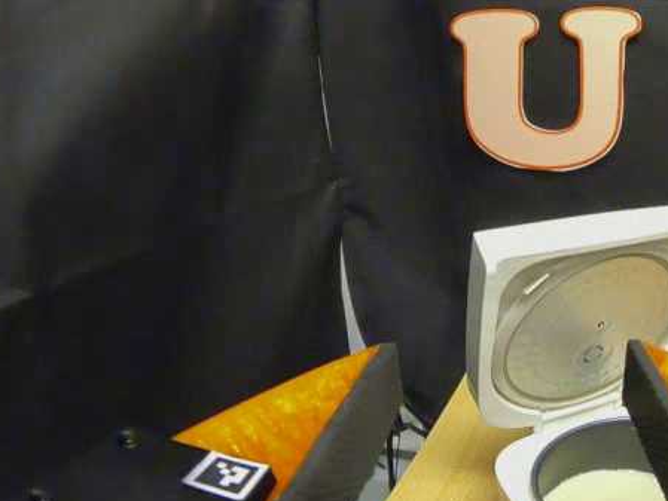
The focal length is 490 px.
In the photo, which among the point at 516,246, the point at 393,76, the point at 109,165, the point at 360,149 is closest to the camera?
the point at 516,246

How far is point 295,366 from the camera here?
93.1cm

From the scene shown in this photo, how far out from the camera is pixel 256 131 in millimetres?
808

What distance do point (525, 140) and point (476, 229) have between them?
0.736 ft

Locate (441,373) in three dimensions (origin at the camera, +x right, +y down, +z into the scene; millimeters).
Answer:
(232, 340, 1091)

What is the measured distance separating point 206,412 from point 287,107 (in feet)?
2.080

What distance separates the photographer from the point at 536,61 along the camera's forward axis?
67.9 centimetres

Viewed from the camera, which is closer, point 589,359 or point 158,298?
point 589,359

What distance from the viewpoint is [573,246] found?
0.305m

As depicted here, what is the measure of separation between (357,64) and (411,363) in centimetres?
76.6

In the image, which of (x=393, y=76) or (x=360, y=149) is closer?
(x=393, y=76)

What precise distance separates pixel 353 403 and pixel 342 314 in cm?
93.1

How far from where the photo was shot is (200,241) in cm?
74.6

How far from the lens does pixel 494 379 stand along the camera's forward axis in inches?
15.33

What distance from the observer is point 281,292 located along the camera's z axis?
2.933ft

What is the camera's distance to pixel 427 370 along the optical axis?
110.0cm

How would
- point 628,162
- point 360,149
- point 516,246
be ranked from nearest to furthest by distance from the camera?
point 516,246
point 628,162
point 360,149

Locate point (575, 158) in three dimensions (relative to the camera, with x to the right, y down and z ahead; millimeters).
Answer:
(400, -171, 705)

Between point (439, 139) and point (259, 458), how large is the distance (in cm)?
85.4

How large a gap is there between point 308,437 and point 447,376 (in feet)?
3.454

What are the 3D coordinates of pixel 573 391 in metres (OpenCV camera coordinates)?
(0.219, 0.170, 0.412)

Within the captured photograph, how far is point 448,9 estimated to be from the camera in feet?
2.434

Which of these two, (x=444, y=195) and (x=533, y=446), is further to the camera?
(x=444, y=195)
